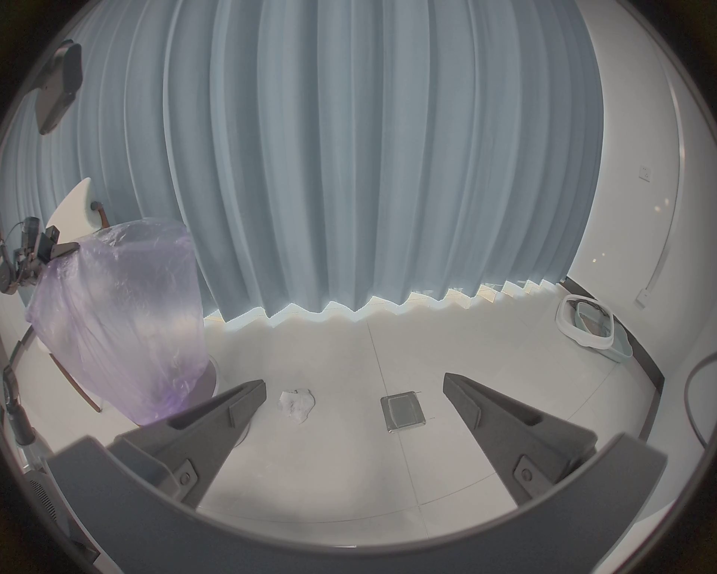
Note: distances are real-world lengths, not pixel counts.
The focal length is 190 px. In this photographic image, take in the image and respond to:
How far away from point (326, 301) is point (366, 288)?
0.606ft

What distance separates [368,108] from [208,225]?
2.160ft

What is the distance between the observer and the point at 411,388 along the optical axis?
0.579m

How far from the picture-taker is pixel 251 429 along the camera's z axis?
45.5 centimetres

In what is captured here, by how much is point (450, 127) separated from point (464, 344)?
0.797m

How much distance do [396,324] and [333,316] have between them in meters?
0.283

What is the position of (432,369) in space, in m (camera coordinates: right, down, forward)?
(0.265, 0.289, 0.634)

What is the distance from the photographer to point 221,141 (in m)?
0.459

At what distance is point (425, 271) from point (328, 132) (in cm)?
64.5

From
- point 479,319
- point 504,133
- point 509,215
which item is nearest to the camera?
point 504,133

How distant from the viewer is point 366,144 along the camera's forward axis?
506 mm

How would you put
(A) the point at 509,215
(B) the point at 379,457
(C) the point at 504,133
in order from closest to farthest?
(B) the point at 379,457, (C) the point at 504,133, (A) the point at 509,215

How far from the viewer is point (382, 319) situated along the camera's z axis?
84.6cm

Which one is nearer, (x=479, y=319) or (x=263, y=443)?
(x=263, y=443)

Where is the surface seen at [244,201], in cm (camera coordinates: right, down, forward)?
(-36.8, -28.0, 54.5)

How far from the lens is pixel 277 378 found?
0.609 m

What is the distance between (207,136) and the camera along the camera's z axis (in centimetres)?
43.9

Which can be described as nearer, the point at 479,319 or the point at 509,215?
the point at 509,215

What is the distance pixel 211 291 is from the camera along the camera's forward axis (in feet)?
2.227

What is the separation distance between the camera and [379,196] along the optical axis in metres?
0.654

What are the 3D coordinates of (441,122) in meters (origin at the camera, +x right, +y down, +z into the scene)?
(0.266, -0.529, 0.473)

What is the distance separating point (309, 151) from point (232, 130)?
0.811 feet
